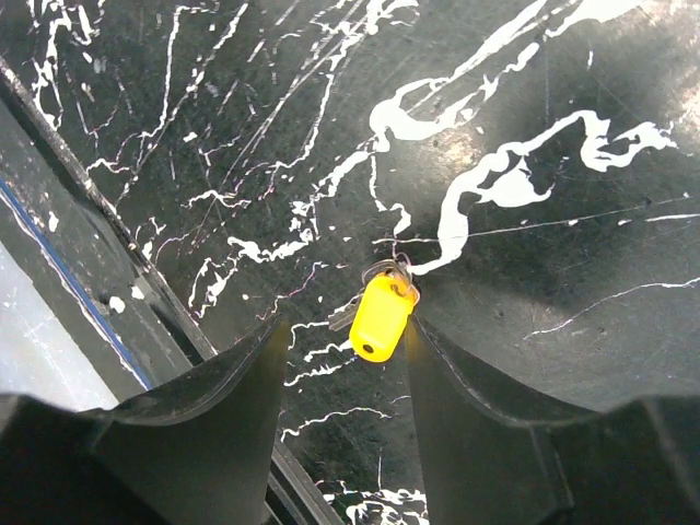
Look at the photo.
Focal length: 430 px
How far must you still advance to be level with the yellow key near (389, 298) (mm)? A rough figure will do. 26
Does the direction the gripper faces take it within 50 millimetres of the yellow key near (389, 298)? Yep.
